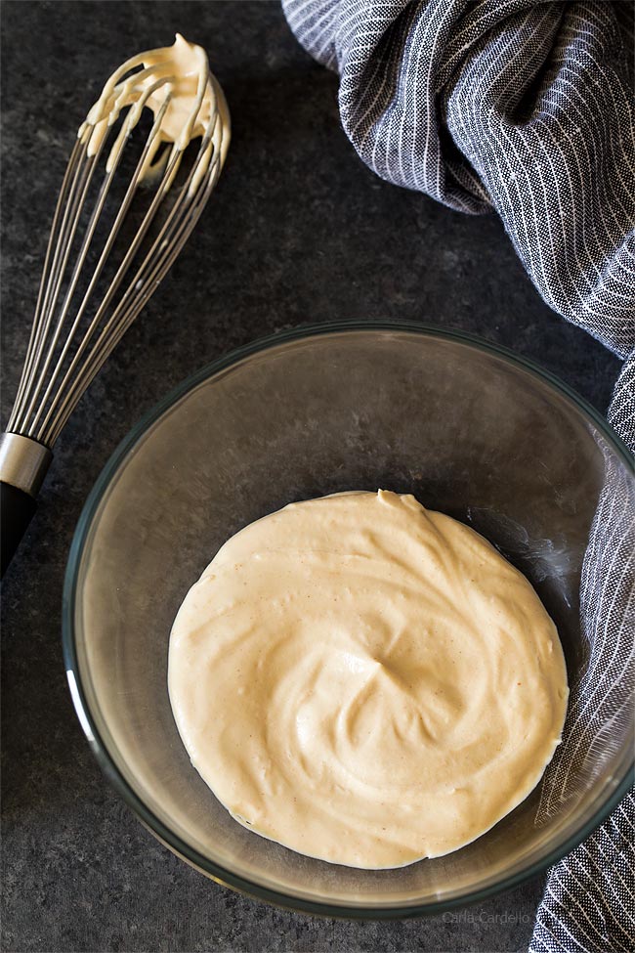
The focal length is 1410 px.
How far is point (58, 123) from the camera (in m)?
0.577
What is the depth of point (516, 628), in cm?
52.1
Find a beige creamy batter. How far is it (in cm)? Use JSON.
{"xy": [365, 681], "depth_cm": 50.9}
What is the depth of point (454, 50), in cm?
53.1
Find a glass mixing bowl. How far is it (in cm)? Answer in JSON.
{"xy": [317, 450], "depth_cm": 55.2}
